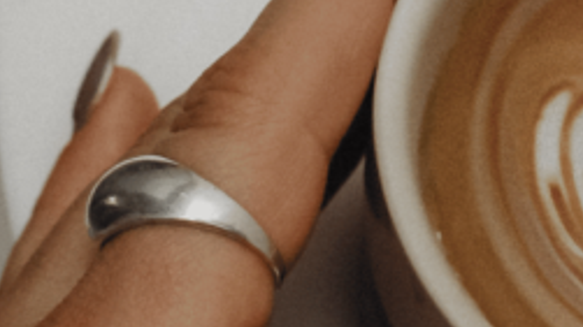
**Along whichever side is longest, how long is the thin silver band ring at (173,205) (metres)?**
approximately 0.021m

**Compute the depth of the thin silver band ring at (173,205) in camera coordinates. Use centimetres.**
approximately 21.8cm

